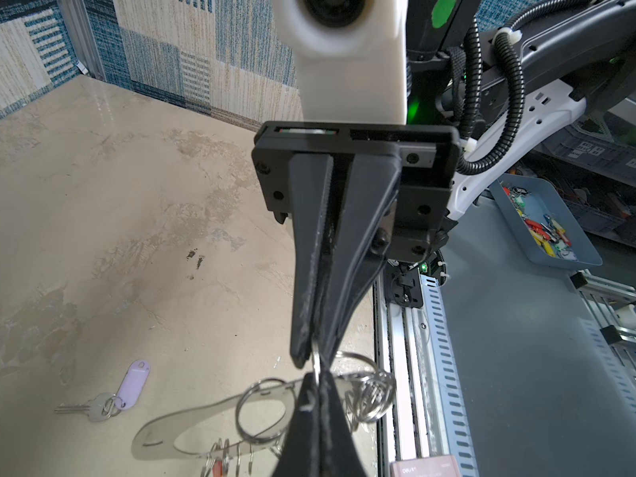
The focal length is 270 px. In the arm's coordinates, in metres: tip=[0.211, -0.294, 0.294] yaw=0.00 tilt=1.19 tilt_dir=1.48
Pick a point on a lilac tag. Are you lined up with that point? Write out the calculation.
Lilac tag: pixel (131, 382)
Where the gripper would land if lowered vertically: (260, 445)
Offset right in the image: about -0.153 m
Offset up in the image: about 0.052 m
Image right, in the arm's axes = (cos(yaw), sin(yaw)) = (cos(0.00), sin(0.00)) = (1.000, 0.000)
Image up, in the arm's axes = (-sin(yaw), cos(yaw)) = (0.000, 1.000)
Move = offset right * image right + offset up * image up = -0.153 * (1.000, 0.000) + 0.052 * (0.000, 1.000) = (-0.153, 0.052) m
New position = tip + move = (0.211, -0.294) + (-0.153, 0.052) = (0.058, -0.242) m
Distance to move = sqrt((-0.153)^2 + 0.052^2) = 0.162 m
Lined up (within 0.02 m)? 0.162 >= 0.02, so no
